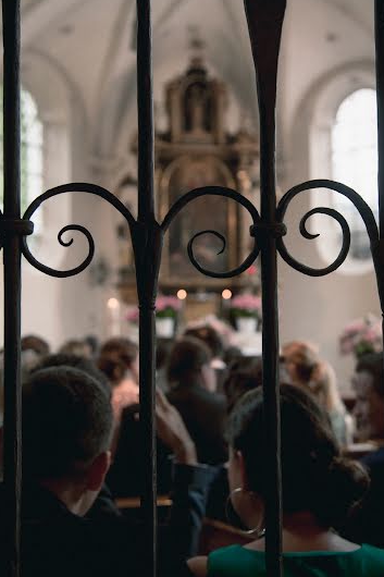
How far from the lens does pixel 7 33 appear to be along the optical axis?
1427 mm

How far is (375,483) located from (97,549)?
1341mm

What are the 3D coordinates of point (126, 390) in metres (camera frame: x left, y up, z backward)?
(0.30, -0.46, -4.30)

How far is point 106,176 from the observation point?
16.4 meters

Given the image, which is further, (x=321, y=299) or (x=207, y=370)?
(x=321, y=299)

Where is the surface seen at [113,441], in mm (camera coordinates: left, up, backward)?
(260, -508, -3150)

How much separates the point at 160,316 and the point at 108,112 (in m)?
4.71

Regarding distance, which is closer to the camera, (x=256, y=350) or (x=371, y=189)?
(x=256, y=350)

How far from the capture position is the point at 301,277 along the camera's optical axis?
1548cm

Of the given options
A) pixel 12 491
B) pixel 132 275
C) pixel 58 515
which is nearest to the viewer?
pixel 12 491

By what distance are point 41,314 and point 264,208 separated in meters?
13.9

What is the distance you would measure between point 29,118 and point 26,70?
0.80 meters

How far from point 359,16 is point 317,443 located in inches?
544

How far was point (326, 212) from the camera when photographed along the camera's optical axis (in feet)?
4.57

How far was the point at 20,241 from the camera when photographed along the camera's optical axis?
1.40 meters

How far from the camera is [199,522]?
222cm

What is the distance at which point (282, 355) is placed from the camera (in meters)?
4.86

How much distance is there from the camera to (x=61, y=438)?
70.5 inches

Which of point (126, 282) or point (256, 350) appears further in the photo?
point (126, 282)

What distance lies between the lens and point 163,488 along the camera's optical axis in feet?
12.9

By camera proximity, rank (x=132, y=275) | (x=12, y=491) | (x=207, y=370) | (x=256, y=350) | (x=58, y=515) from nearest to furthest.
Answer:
1. (x=12, y=491)
2. (x=58, y=515)
3. (x=207, y=370)
4. (x=256, y=350)
5. (x=132, y=275)

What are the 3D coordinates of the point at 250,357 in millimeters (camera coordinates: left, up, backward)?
(-218, -257, -3514)

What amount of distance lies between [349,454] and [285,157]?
12019 mm
